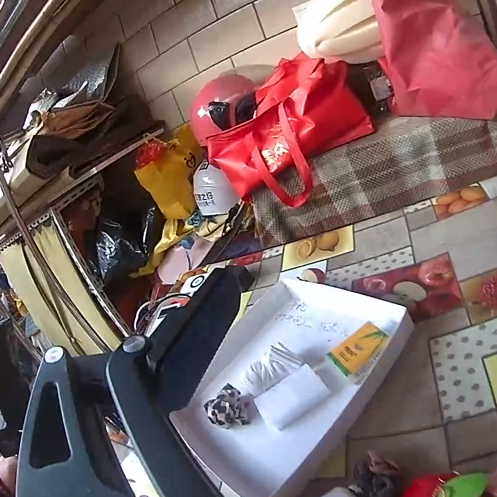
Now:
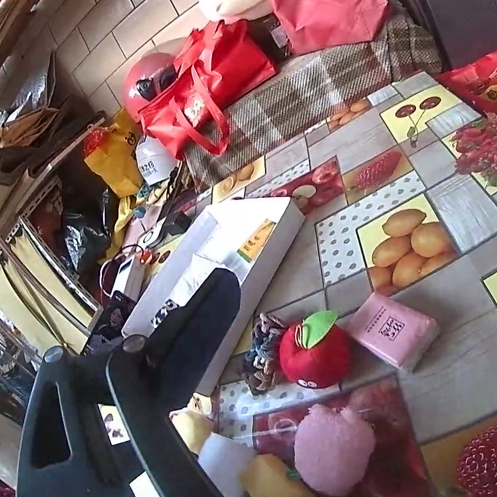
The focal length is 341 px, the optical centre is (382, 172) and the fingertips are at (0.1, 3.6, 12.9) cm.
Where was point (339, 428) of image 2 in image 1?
out of view
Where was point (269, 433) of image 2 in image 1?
out of view
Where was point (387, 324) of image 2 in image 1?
out of view
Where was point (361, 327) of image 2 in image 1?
out of view
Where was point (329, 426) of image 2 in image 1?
out of view
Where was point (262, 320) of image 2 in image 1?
[371, 458]
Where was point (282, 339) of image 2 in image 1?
[411, 495]
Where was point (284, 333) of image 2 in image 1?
[410, 485]
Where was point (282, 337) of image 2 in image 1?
[410, 492]
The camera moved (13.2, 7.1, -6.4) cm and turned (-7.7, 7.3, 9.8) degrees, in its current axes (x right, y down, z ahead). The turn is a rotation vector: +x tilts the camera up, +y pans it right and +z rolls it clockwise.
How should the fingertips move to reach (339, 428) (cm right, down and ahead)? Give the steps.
Same point in image 1: out of view, so can't triangulate
Estimated depth ≈ 19.5 cm
Right of the camera ≈ -3.1 cm
Down from the camera ≈ 18.7 cm
Offset = (right, down, depth) - fingertips = (-3.1, 18.7, 19.5) - (0.1, 3.6, 12.9) = (-3.2, 15.1, 6.6) cm
Between the fingers? no
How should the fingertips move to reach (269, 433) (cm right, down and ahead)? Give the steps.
Same point in image 1: out of view, so can't triangulate
Estimated depth ≈ 24.1 cm
Right of the camera ≈ -10.8 cm
Down from the camera ≈ 25.1 cm
Offset = (right, down, depth) - fingertips = (-10.8, 25.1, 24.1) - (0.1, 3.6, 12.9) = (-10.9, 21.5, 11.2) cm
Between the fingers? no
